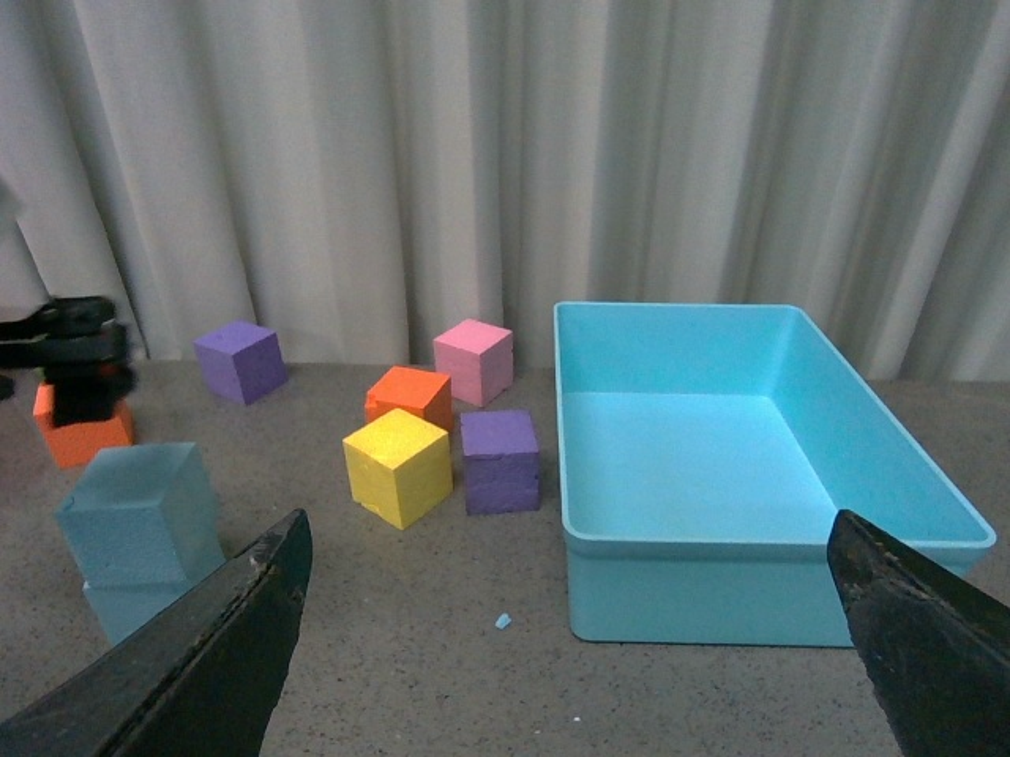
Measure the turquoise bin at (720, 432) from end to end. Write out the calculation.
True size: about 28.0 cm
Edges: (561, 472), (948, 478)
Apparent size = sqrt((948 - 561)^2 + (478 - 472)^2) = 387 px
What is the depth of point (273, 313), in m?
0.71
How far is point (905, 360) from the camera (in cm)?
73.2
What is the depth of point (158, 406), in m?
0.65
